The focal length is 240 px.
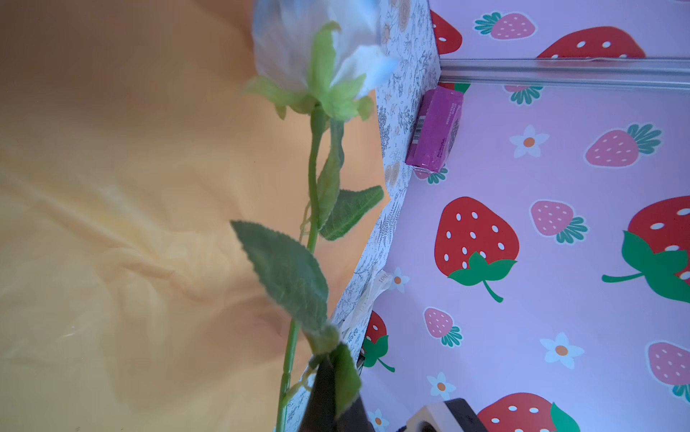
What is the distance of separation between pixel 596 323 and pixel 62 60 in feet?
2.35

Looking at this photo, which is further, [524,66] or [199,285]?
[524,66]

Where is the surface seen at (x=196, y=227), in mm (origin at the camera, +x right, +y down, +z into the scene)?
(-86, 1, 150)

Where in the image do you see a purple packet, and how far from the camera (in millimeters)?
(435, 130), 431 millimeters

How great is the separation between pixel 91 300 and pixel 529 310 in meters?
0.65

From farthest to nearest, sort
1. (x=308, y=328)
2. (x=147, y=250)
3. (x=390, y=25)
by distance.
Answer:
(x=390, y=25) → (x=147, y=250) → (x=308, y=328)

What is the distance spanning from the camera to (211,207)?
0.509 feet

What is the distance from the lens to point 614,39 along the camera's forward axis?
1.266 feet

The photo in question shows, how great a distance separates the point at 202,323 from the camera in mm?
175

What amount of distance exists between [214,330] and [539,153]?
0.62m

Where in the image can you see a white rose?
[310,45]

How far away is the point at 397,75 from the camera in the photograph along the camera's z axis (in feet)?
1.09

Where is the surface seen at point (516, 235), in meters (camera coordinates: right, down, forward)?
(0.379, 0.018, 0.503)

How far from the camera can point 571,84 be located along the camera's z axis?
1.494 ft

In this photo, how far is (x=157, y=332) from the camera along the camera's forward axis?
5.87 inches

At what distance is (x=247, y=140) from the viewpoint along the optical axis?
0.16m

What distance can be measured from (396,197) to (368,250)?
128 millimetres

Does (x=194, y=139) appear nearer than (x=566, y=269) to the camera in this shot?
Yes

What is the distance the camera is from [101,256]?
0.375 feet
